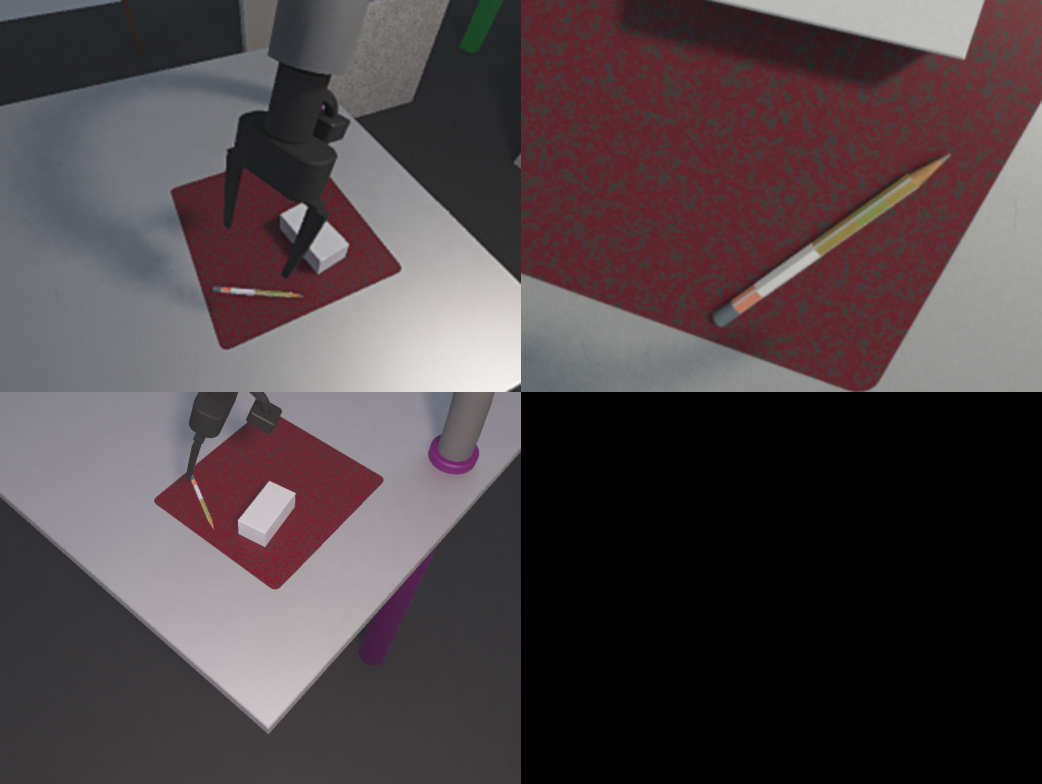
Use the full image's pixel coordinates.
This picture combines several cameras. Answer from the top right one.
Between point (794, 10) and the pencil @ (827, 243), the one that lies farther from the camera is the pencil @ (827, 243).
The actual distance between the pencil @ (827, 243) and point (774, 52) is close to 8.4 centimetres.
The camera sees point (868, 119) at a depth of 22.7 centimetres.
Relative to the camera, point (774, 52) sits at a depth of 22.0 centimetres.
